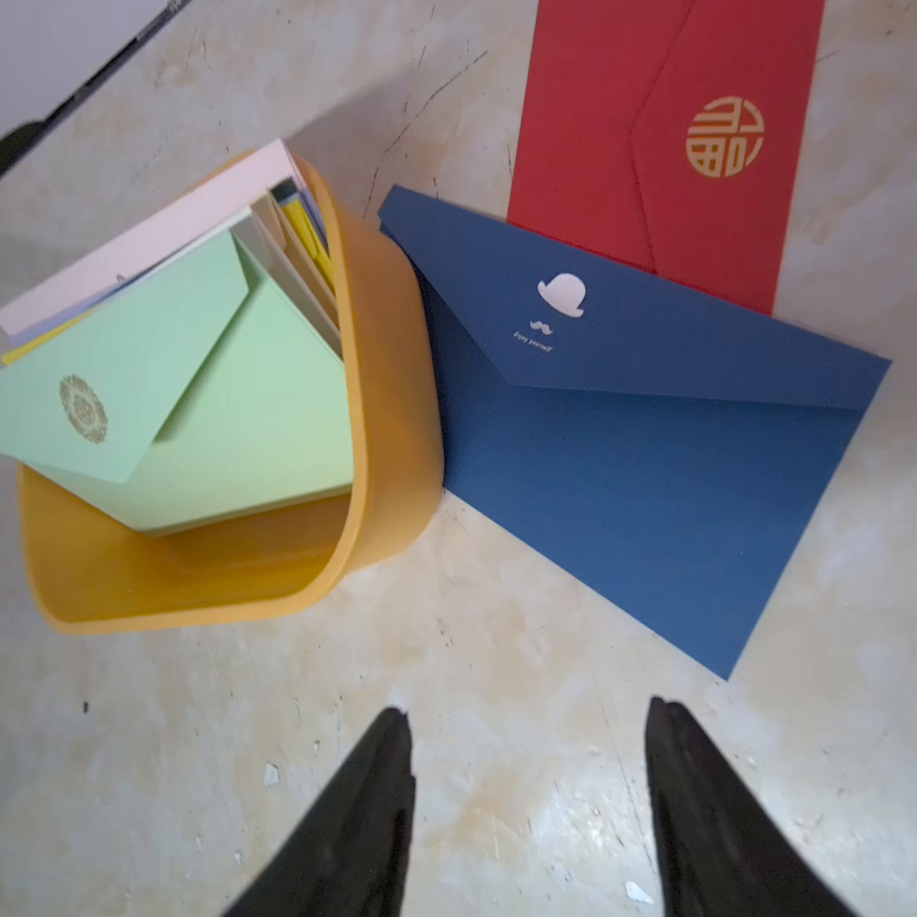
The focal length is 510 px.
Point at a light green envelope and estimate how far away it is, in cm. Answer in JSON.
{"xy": [178, 409], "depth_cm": 21.2}
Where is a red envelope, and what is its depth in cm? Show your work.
Position in the image: (667, 87)
Endpoints: (524, 112), (797, 157)
Span in pixels = sqrt((797 - 524)^2 + (157 - 112)^2) = 277 px
Actual span ≈ 11.2 cm
Depth = focal length * actual span / span in pixels = 510 * 11.2 / 277 = 20.6 cm
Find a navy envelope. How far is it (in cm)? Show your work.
Position in the image: (647, 428)
Endpoints: (509, 530), (642, 272)
Span in pixels = sqrt((642 - 509)^2 + (530 - 272)^2) = 290 px
Actual span ≈ 11.0 cm
Depth = focal length * actual span / span in pixels = 510 * 11.0 / 290 = 19.3 cm
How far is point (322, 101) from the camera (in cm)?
27.7
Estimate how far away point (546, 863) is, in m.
0.209
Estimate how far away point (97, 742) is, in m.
0.355
